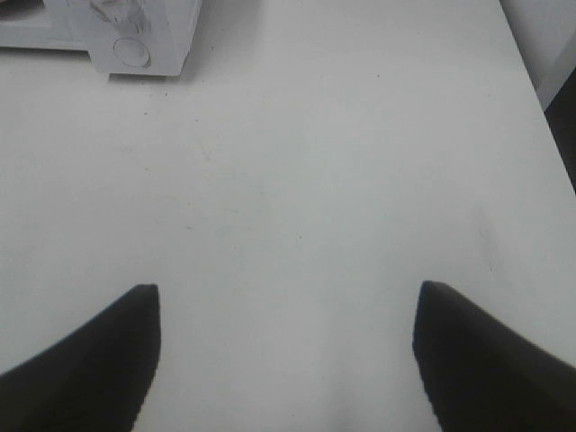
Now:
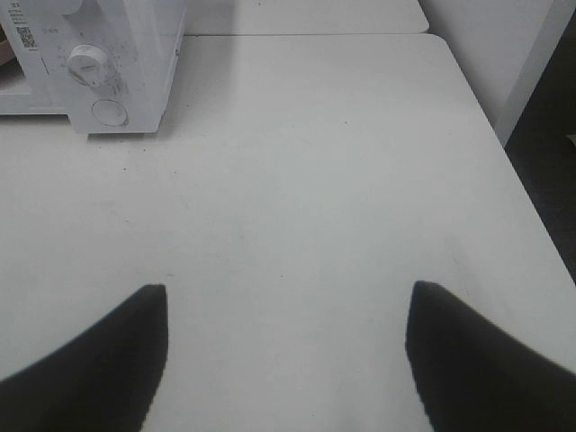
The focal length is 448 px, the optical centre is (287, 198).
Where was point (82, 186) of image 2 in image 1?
[102, 128]
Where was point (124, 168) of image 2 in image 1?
[145, 112]
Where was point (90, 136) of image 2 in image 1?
[111, 76]
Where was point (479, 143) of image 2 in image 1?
[519, 108]
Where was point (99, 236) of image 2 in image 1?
[118, 181]
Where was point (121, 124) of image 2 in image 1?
[143, 65]
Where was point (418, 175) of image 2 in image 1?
[450, 140]
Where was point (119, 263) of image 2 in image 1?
[138, 211]
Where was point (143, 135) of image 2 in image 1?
[165, 78]
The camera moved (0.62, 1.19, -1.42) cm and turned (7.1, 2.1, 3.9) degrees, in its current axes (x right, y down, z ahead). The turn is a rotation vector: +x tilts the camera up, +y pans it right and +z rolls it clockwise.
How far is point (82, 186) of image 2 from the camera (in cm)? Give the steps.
Same point in image 1: (102, 128)
Lens distortion: small
With the camera's turn undone = (102, 128) rotated by (-7.1, -2.1, -3.9) degrees = (82, 197)
Shift in y = 197 − 186 = 11 px
Pixels from centre = 197 − 198 = -1 px
Depth = (focal length × move down − pixels from centre × move ahead) / shift = (448 × 1.19 − (-1) × (-1.42)) / 11 = (533.12 − 1.42) / 11 = 531.7 / 11 = 48.3 cm
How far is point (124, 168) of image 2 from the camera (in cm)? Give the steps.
Same point in image 1: (145, 112)
Lens distortion: small
With the camera's turn undone = (145, 112) rotated by (-7.1, -2.1, -3.9) degrees = (125, 178)
Shift in y = 178 − 168 = 10 px
Pixels from centre = 178 − 198 = -20 px
Depth = (focal length × move down − pixels from centre × move ahead) / shift = (448 × 1.19 − (-20) × (-1.42)) / 10 = (533.12 − 28.4) / 10 = 504.72 / 10 = 50.5 cm
